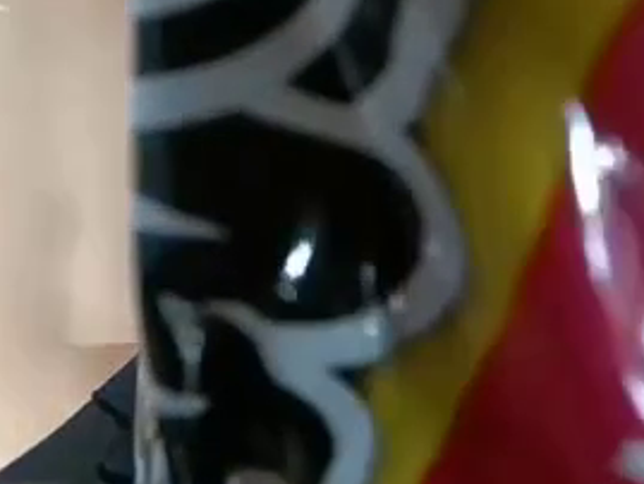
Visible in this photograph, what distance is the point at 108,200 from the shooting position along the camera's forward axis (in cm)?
25.2

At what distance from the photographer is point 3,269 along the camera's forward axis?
0.811ft

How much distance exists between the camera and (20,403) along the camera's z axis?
246 mm

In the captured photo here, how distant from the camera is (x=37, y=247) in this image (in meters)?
0.249

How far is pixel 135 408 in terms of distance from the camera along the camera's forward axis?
0.231 ft

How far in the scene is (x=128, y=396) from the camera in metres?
0.074

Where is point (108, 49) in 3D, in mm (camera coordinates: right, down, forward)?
(-72, -65, 255)

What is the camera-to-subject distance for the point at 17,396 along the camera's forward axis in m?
0.246

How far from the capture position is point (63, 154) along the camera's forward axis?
0.824ft

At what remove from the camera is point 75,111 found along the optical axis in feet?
0.827
